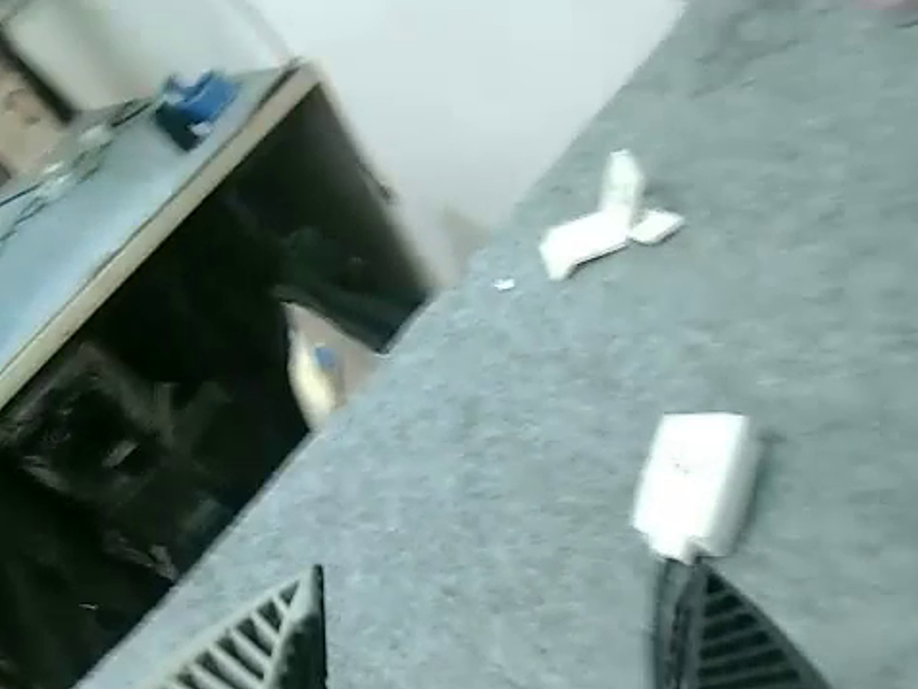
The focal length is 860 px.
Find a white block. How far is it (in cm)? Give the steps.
Location: (699, 485)
Edge pixels: (678, 558), (714, 412)
Size in the image = √((714 − 678)² + (558 − 412)²) = 150 px
True size ≈ 5.0 cm
Distance from the camera = focal length × true size ÷ size in the image = 860 × 5.0 ÷ 150 = 28.7 cm
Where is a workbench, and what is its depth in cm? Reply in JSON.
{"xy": [91, 268], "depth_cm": 115.4}
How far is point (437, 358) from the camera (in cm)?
43.9
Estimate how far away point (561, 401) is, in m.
0.370
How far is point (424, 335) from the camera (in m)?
0.459
